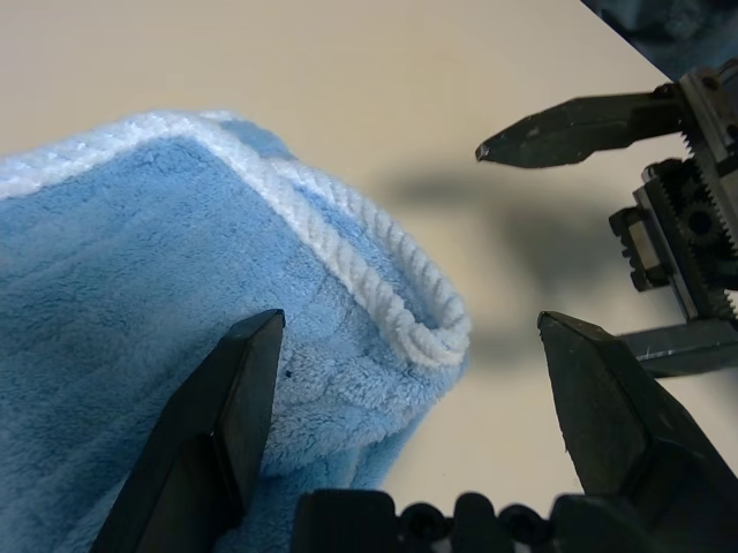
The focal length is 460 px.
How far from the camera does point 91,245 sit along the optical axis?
0.12 metres

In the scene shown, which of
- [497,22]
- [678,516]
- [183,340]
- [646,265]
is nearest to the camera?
[678,516]

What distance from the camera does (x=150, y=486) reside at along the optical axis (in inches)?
2.58

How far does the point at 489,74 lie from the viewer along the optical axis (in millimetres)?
338

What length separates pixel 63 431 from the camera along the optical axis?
0.10 m

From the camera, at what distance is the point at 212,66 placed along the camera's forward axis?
223mm

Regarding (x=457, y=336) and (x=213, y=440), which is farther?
(x=457, y=336)

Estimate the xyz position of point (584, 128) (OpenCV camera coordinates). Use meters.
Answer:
(0.079, -0.057, 0.165)

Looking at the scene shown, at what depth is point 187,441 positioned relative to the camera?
0.07 meters

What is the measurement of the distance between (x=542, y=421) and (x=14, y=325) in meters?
0.21

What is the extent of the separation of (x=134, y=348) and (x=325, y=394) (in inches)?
1.98

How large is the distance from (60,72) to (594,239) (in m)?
0.31

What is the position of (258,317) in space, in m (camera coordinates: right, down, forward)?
(-0.027, 0.009, 0.111)

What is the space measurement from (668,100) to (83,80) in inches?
9.32

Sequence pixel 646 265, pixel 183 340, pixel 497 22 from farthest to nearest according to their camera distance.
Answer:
1. pixel 497 22
2. pixel 646 265
3. pixel 183 340

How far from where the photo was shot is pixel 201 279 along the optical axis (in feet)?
0.42

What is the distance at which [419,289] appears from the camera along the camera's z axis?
14.4 centimetres

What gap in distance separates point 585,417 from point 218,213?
0.11 metres

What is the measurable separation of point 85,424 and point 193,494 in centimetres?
4.5

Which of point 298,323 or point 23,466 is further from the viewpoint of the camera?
point 298,323

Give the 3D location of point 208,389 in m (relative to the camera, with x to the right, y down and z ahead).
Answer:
(-0.030, 0.020, 0.084)

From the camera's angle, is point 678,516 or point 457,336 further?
point 457,336

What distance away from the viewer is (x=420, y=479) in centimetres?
17.8
